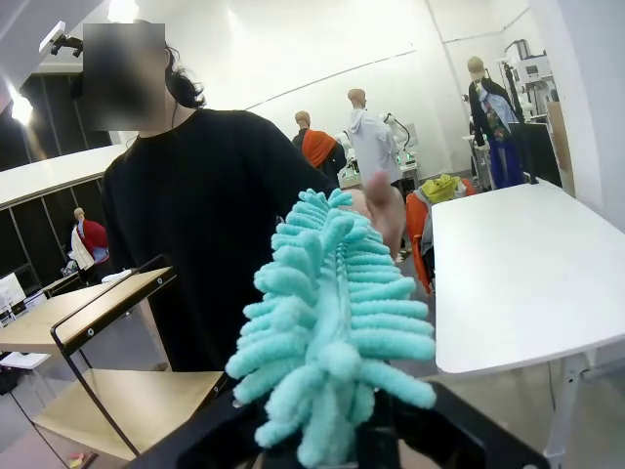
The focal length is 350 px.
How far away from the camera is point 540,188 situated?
1303 millimetres

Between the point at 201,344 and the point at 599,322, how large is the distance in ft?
2.681

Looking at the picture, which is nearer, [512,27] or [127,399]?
[127,399]

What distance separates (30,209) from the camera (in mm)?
5387

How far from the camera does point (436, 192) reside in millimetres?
2217

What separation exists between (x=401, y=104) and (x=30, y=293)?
25.809 feet

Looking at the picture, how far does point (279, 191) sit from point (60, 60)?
7492mm

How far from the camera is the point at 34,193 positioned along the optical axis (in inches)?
206.24

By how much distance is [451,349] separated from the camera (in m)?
0.620

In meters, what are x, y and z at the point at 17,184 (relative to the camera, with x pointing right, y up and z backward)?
(-5.560, 1.142, -4.823)

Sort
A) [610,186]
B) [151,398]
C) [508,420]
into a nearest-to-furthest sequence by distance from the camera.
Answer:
1. [151,398]
2. [610,186]
3. [508,420]

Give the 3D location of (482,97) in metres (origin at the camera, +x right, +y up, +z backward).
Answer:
(1.563, 1.366, -2.792)

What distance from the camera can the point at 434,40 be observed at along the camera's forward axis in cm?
517.7

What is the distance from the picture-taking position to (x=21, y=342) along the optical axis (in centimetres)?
33.3

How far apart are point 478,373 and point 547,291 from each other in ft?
0.948

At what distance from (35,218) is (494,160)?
7758 millimetres

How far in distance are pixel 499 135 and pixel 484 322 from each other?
2768 millimetres

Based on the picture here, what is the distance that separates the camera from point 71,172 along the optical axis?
5959 millimetres

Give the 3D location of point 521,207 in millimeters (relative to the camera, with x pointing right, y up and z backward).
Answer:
(796, 143, -1178)

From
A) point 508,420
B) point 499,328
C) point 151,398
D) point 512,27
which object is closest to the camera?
point 151,398

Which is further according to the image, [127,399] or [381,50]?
[381,50]

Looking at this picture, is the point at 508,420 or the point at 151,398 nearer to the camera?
the point at 151,398

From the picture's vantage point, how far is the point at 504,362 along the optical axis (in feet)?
1.757
